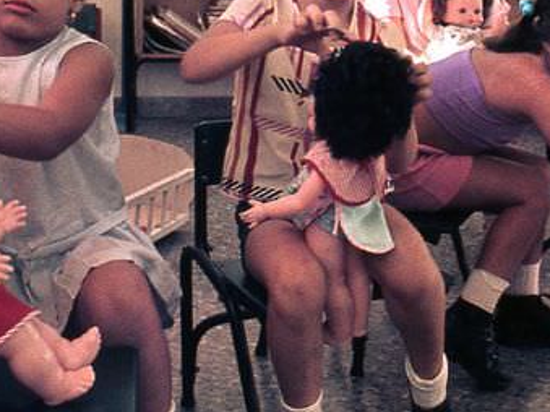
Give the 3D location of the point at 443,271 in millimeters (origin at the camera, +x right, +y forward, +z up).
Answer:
(506, 3270, -195)

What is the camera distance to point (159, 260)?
1.64 metres

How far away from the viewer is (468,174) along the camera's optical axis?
2.37 metres

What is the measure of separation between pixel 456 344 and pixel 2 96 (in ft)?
4.37

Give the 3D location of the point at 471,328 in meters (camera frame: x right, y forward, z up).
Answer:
(0.44, 2.47, -0.27)

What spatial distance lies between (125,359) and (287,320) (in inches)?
15.4

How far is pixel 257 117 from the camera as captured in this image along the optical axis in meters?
2.00

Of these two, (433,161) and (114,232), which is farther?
(433,161)

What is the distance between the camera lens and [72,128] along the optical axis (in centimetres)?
150

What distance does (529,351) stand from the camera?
272 centimetres

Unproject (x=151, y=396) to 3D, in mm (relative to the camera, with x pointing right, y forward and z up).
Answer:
(-179, 1582, -275)

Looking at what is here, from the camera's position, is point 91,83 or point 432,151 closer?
point 91,83

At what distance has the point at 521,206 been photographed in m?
2.42

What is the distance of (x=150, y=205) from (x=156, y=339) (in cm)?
190

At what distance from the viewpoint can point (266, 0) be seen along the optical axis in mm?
1971

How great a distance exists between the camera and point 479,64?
7.64ft

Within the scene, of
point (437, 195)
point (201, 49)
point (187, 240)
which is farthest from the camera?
point (187, 240)

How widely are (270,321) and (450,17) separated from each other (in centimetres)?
154

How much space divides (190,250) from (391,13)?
142 cm

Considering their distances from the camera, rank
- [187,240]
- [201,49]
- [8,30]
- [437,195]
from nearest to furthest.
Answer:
[8,30] → [201,49] → [437,195] → [187,240]

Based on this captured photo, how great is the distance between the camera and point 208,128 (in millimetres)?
2090

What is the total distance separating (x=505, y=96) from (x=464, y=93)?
107 millimetres
